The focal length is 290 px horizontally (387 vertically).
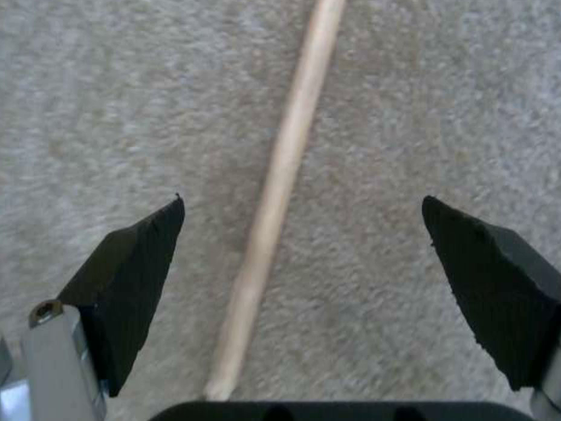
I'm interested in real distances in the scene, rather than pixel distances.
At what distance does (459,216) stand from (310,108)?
0.07 m

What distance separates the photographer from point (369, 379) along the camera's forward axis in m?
0.13

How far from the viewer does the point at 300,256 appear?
0.14 meters

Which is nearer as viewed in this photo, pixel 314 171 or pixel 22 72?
pixel 314 171

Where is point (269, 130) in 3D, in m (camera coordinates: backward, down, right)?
(-0.152, -0.031, -0.006)

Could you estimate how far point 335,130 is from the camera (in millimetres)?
141

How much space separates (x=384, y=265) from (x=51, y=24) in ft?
0.74

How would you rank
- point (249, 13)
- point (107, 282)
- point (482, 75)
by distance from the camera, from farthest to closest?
point (249, 13), point (482, 75), point (107, 282)

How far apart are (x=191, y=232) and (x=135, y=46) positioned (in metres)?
0.09

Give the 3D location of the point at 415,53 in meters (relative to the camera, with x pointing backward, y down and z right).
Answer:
(-0.134, -0.055, 0.062)

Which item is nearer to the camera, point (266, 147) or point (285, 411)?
point (285, 411)

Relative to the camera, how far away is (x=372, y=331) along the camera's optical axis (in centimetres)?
13.2

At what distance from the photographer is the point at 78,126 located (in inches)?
6.91

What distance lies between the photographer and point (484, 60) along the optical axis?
127 millimetres

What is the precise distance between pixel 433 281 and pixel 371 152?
51 mm

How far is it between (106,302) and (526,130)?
0.16 m

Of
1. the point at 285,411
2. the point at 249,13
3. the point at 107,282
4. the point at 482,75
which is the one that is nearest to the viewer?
the point at 285,411

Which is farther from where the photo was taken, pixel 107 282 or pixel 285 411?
pixel 107 282

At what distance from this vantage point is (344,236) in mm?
136

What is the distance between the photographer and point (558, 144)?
0.12 meters

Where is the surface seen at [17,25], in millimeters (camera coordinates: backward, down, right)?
(-190, -91, -172)

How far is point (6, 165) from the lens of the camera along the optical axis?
186 mm
